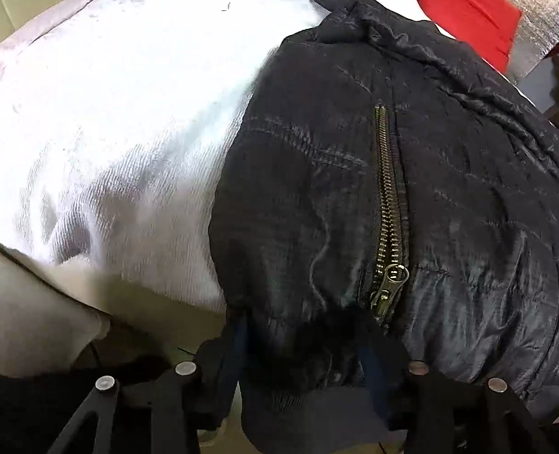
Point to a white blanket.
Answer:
[119,115]

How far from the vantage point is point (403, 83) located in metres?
0.179

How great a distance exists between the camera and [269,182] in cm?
11.3

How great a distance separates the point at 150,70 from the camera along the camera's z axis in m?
0.160

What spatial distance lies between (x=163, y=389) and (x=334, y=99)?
15.3 centimetres

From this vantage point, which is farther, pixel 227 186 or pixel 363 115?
pixel 363 115

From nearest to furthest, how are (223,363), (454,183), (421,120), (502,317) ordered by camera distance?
1. (223,363)
2. (502,317)
3. (454,183)
4. (421,120)

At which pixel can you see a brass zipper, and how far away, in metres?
[388, 205], 0.114 metres

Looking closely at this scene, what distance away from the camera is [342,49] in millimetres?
185

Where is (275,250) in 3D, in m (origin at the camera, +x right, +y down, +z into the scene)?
(-0.001, 0.009, 0.104)

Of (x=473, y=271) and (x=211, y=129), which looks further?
(x=211, y=129)

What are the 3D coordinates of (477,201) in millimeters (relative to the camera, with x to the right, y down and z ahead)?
(112, -16, 128)

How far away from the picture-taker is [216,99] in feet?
0.513

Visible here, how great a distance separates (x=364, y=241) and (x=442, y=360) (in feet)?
0.227

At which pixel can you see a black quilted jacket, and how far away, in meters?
(436, 187), 0.126 meters

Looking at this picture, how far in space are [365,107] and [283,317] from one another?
0.122 metres

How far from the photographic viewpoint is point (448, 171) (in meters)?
0.137

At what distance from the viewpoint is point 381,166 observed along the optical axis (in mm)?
124

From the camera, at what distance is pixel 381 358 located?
75 millimetres

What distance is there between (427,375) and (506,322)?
8.7cm
